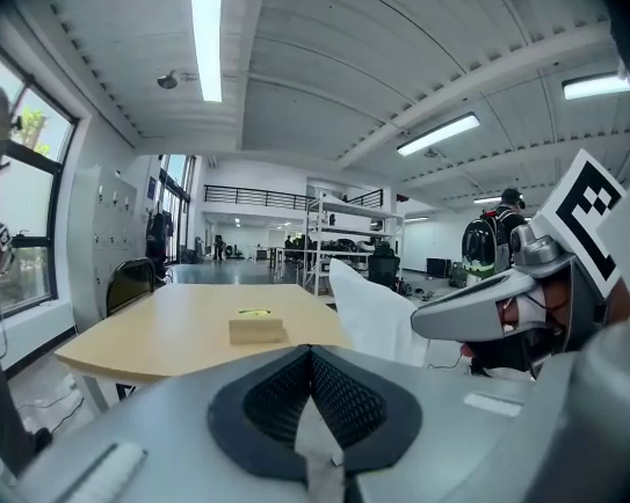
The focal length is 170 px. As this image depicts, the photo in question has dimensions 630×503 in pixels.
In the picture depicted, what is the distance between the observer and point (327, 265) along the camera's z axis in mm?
2822

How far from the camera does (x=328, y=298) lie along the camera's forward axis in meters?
2.892

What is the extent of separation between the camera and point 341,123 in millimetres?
2118

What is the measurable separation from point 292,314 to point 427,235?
5.767 metres

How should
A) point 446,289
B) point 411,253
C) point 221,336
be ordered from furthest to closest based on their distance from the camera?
1. point 411,253
2. point 446,289
3. point 221,336

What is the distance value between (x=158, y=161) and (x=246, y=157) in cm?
200.9

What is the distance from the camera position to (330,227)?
8.938ft

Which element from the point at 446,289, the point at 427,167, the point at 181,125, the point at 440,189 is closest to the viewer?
the point at 181,125

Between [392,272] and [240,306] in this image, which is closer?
[240,306]

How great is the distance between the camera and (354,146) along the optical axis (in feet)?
8.787

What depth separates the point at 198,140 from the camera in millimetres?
2198

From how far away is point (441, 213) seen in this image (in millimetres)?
4730

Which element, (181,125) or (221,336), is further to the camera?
(181,125)

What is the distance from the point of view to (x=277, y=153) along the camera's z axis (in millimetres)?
2752

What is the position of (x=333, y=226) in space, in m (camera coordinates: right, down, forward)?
(0.294, -0.397, 2.759)

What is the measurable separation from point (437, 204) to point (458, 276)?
8.271ft

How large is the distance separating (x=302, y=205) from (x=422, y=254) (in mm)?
4170

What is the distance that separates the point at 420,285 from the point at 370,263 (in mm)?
2926

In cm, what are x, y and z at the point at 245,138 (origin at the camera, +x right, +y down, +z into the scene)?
(-108.6, -181.3, 242.5)

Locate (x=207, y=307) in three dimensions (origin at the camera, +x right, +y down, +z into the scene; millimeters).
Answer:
(-496, 255, 701)

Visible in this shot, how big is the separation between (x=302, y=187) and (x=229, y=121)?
3267 mm

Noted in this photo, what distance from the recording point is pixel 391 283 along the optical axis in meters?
2.458

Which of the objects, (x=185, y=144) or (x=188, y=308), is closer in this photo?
(x=188, y=308)
